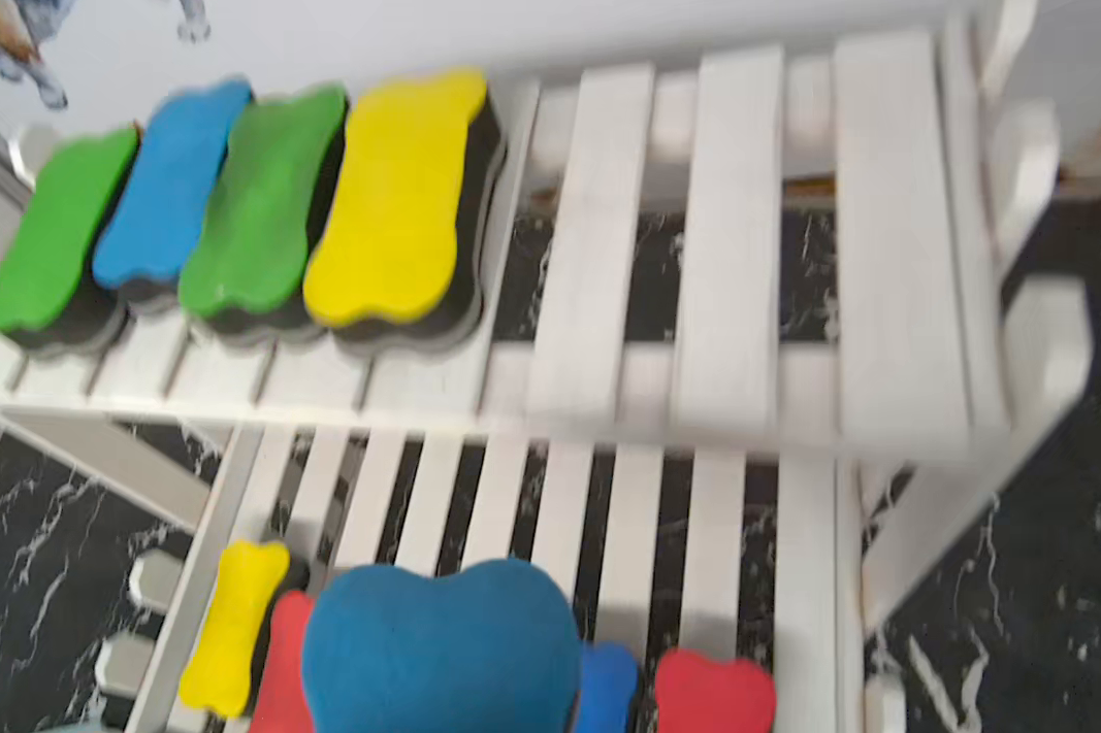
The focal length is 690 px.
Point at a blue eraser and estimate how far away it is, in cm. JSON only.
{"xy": [148, 239], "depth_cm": 19.3}
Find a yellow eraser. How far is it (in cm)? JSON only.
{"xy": [217, 681], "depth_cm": 29.5}
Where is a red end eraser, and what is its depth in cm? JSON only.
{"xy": [712, 698], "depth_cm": 23.1}
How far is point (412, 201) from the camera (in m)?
0.163
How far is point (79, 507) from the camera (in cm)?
58.3
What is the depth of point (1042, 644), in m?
0.329
